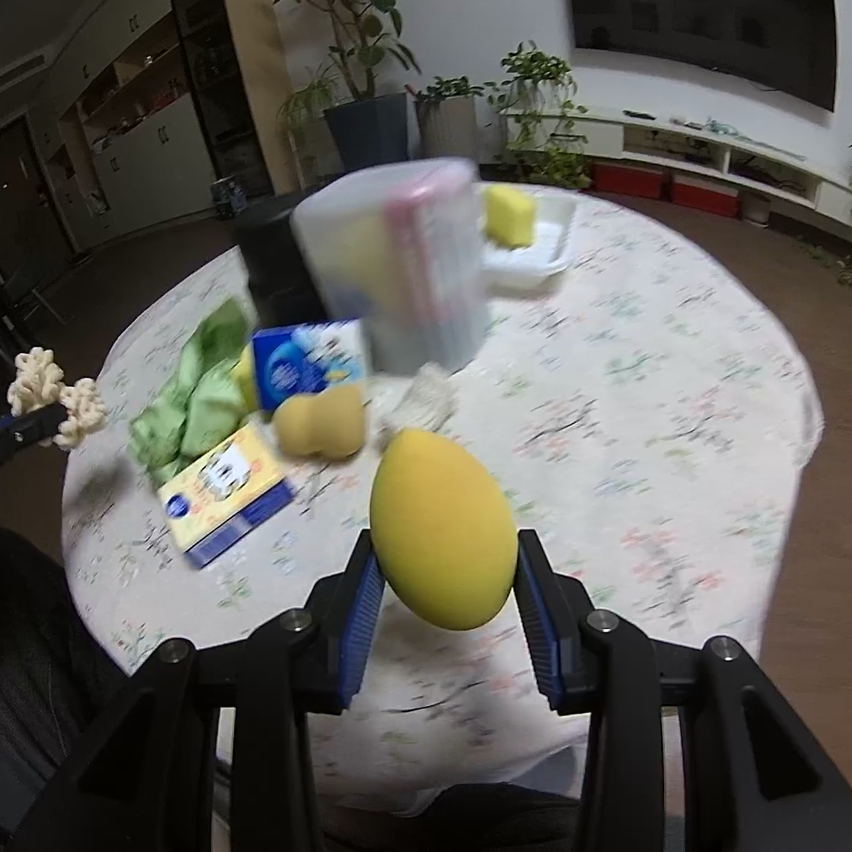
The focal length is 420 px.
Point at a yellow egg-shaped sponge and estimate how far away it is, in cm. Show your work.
Position in the image: (443, 530)
Endpoints: (370, 523), (516, 537)
Size in pixels = √((516 - 370)² + (537 - 523)²) = 147 px
Real size ≈ 3.4 cm
Depth = focal length × real size / size in pixels = 420 × 3.4 / 147 = 9.7 cm
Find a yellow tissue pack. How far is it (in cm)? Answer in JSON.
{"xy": [232, 486], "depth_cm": 20.1}
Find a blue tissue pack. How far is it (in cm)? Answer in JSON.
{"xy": [305, 356], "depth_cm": 23.9}
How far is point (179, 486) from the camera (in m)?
0.203
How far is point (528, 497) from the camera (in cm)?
20.7
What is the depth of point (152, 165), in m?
2.049
